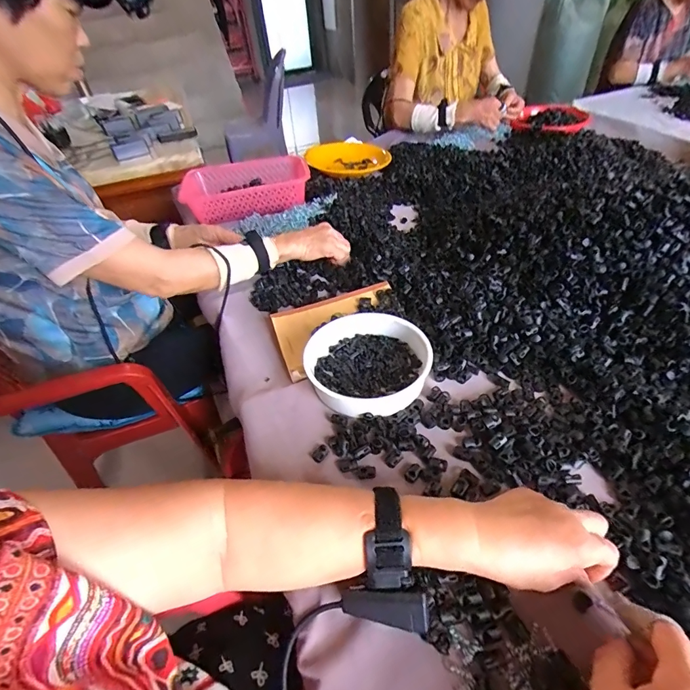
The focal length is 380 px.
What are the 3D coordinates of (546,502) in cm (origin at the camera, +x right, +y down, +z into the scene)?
(17.2, 13.5, 32.9)

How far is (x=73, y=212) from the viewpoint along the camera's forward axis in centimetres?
48.2

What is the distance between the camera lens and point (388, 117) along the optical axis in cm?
125.8

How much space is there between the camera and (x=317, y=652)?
31.8cm

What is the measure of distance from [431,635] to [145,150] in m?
1.70

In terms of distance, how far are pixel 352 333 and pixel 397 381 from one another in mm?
106

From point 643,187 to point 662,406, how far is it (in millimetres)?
342

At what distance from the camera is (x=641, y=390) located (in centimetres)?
44.7

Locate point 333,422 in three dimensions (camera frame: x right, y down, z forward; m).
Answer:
(-0.014, 0.096, 0.473)

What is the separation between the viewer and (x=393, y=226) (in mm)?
834

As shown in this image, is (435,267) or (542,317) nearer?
(542,317)

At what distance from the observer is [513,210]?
641mm

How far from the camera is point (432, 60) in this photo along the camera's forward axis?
1154 millimetres

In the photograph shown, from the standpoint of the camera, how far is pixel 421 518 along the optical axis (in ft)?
1.03

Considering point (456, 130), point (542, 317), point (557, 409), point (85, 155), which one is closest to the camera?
point (557, 409)

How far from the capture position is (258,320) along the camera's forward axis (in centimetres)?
65.4

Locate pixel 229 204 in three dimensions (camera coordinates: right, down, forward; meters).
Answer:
(-0.263, -0.320, 0.877)

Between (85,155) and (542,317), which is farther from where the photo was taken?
(85,155)

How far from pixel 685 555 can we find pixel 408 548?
25.2 cm

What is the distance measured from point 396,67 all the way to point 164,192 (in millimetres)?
962

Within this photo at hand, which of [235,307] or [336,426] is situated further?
[235,307]

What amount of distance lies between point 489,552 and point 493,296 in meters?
0.38

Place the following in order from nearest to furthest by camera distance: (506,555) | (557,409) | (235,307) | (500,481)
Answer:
1. (506,555)
2. (500,481)
3. (557,409)
4. (235,307)
